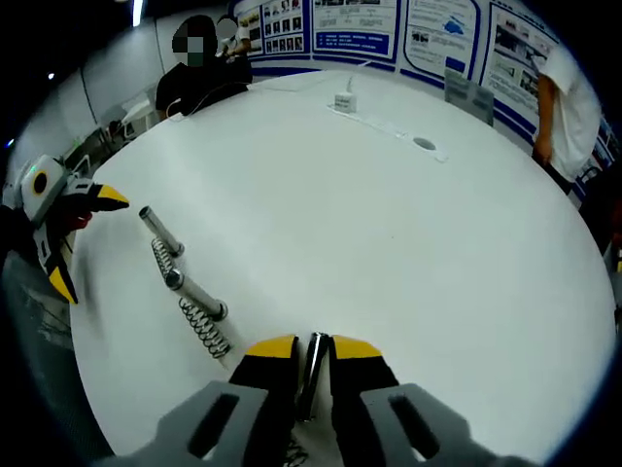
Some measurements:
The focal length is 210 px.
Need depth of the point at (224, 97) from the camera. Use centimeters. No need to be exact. ~48 centimeters
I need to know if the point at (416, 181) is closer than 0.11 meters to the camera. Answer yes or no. no
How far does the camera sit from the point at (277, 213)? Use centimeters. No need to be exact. ~19 centimeters
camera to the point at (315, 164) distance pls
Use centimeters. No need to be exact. ~23 centimeters
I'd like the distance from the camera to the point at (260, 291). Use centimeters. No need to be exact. ~14 centimeters
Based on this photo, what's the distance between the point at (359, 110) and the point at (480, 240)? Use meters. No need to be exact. ~0.34 meters
